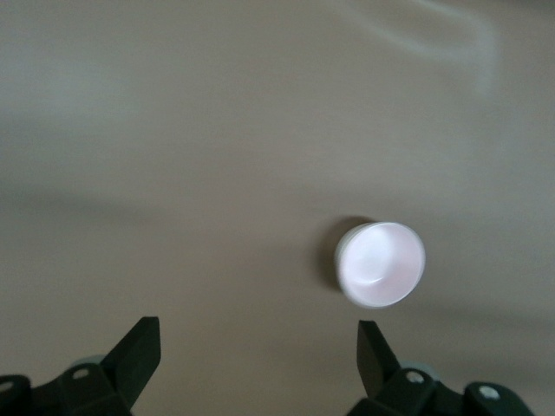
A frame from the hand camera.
(1) left/right distance from the fingertips to the white bowl at (380, 256)
In cm, please. Return JSON. Use signs: + is right.
Solution: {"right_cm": 15.4}
(2) How far should the end effector advance along its axis to be level with the white bowl at (380, 256) in cm? Return JSON.
Solution: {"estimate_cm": 32.0}
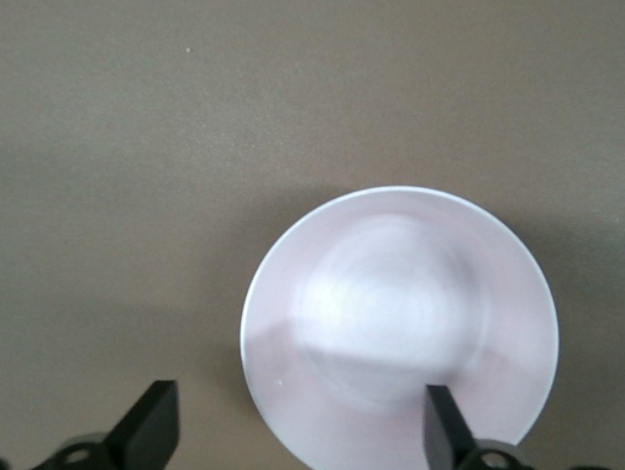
(3) left/right distance from the fingertips to the white bowl at (397, 290)
In cm, please. Return JSON. Use signs: + is right.
Solution: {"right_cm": 4.0}
(4) How far should the end effector advance along its axis to be level with the white bowl at (397, 290) in cm? Return JSON.
Solution: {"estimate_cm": 5.8}
